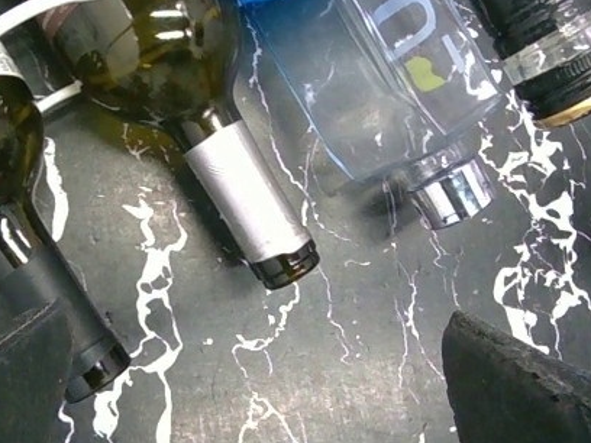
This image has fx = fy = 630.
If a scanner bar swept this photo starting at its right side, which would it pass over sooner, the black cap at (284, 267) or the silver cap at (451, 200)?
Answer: the silver cap
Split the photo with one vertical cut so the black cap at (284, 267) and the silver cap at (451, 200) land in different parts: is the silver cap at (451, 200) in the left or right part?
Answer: right
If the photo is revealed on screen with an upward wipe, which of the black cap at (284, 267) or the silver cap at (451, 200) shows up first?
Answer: the black cap
